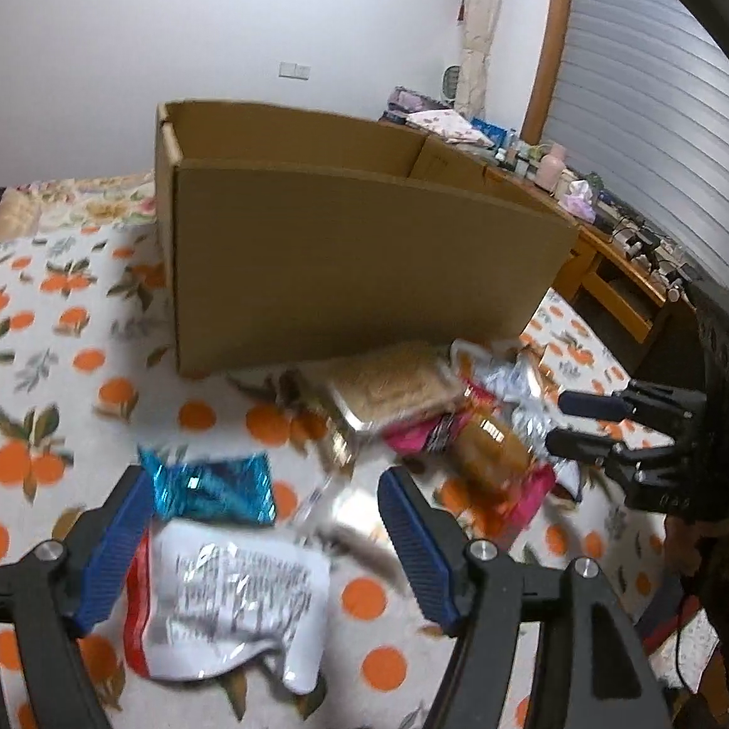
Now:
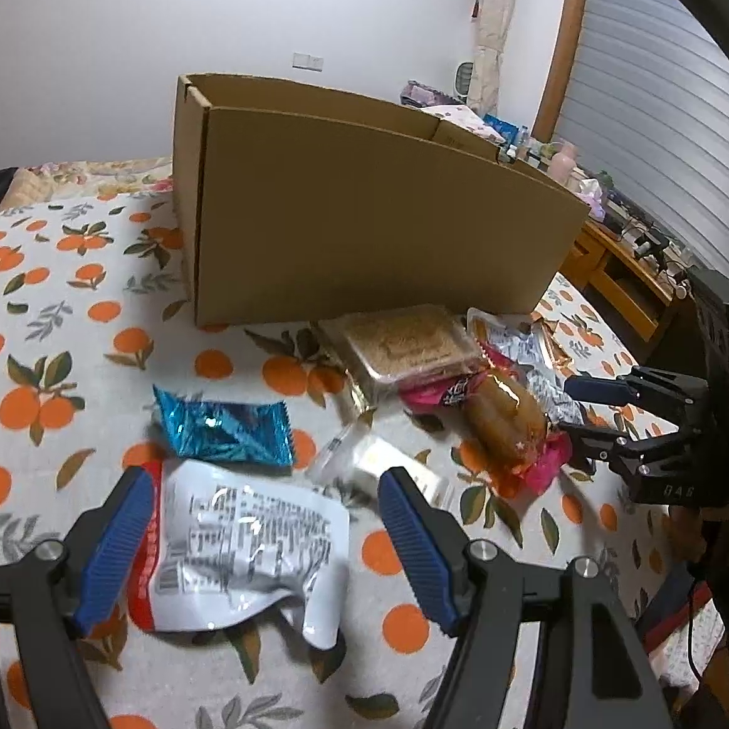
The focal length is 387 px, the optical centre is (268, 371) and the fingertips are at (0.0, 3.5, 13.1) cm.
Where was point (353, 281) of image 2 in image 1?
[335, 324]
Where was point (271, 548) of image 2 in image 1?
[252, 605]
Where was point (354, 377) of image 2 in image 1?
[336, 425]
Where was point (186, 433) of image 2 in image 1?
[170, 495]
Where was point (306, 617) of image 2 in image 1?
[286, 665]
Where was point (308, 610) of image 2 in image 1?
[288, 659]
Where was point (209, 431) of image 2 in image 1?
[192, 491]
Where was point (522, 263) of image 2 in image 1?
[508, 289]
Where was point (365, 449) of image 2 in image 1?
[345, 500]
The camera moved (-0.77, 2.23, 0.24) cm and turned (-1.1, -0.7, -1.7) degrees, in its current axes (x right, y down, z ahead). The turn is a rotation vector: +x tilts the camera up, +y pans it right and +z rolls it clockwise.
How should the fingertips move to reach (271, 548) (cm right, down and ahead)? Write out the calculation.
Match in image 1: (252, 605)
Lens distortion: too large to triangulate
Depth by eye: about 12.5 cm
Right of the camera: about 0.1 cm
Down from the camera: about 6.2 cm
From the fingertips = (right, down, depth) - fingertips = (0.1, 6.2, 12.5) - (0.0, 3.5, 13.1) = (0.1, 2.7, -0.6) cm
Between the fingers? no
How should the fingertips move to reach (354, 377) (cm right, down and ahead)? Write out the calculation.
Match in image 1: (336, 425)
Lens distortion: small
With the camera's turn undone = (336, 425) rotated by (1.1, 0.7, 1.7) degrees = (339, 420)
Parallax in y = 420 - 377 = 43 px
Pixels from centre = 420 - 371 = 49 px
Depth = (focal length * move down - pixels from centre * move ahead) / parallax = (387 * 2.23 - 49 * 0.24) / 43 = (863.01 - 11.76) / 43 = 851.25 / 43 = 19.8 cm
Right of the camera = (x - centre x) * depth / focal length = (354 - 268) * 19.8 / 387 = 4.4 cm
Down from the camera = (y - centre y) * depth / focal length = (377 - 371) * 19.8 / 387 = 0.3 cm
From the fingertips = (right, down, depth) - fingertips = (4.4, 0.3, 19.8) - (0.0, 3.5, 13.1) = (4.4, -3.2, 6.7) cm
Between the fingers? no
